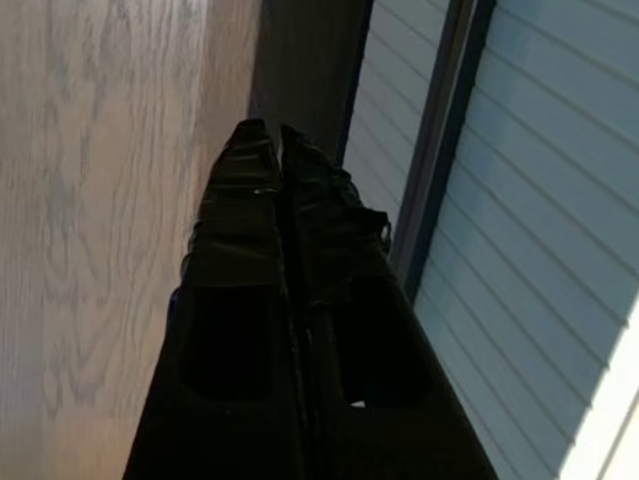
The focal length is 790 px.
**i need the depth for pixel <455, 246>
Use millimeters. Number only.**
455

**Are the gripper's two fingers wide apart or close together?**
The two fingers are close together, with only a narrow gap between them.

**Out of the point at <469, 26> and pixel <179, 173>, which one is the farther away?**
pixel <179, 173>

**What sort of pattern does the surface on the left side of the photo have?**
Wavy wood grain

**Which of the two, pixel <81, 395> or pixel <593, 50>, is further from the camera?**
pixel <81, 395>

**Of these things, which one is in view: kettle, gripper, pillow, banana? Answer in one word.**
Gripper

